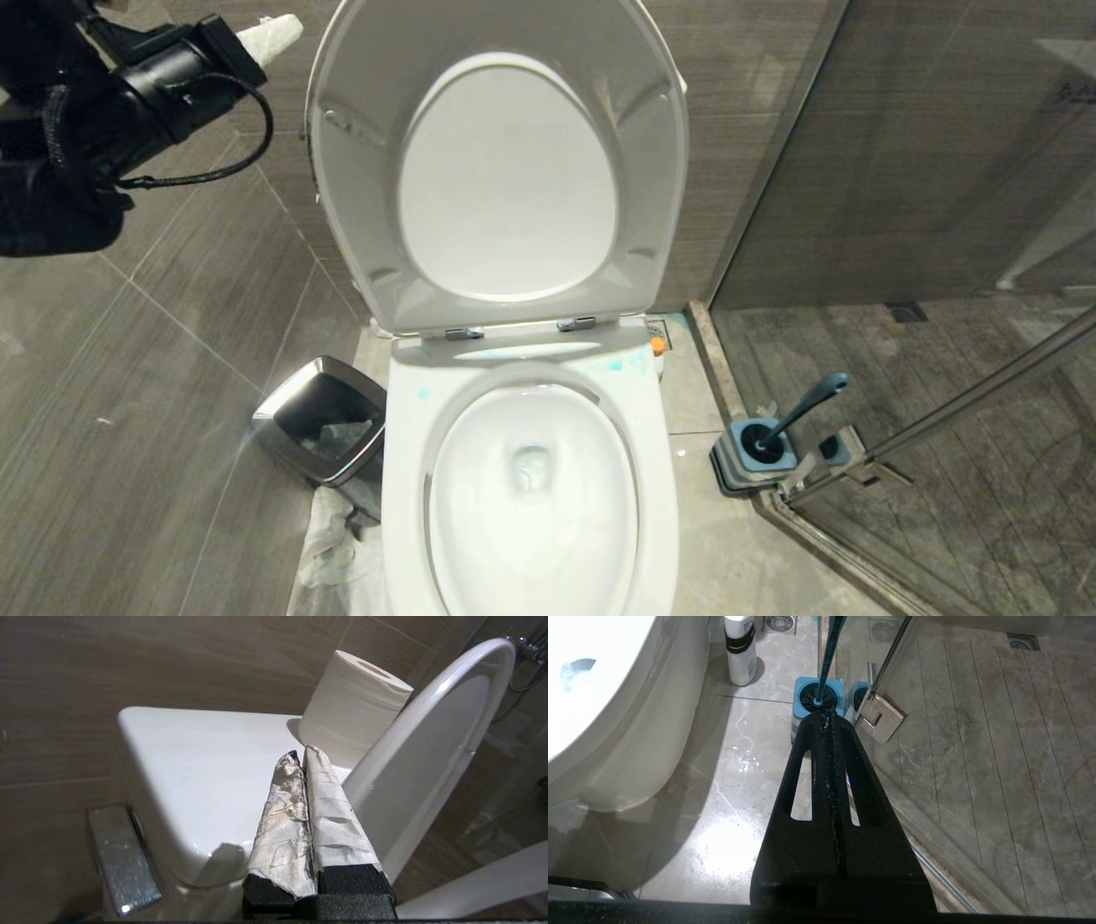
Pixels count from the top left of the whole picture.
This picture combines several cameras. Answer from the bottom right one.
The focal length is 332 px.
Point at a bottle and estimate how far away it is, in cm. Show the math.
Pixel: (740, 635)
Endpoints: (724, 636), (755, 633)
Size in the image = √((755 − 724)² + (636 − 633)²) = 31 px
Real size ≈ 7.0 cm
Distance from the camera = focal length × real size / size in the image = 332 × 7.0 / 31 = 75.0 cm
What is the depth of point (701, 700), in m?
0.842
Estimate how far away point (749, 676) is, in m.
0.854
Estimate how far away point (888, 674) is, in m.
0.455
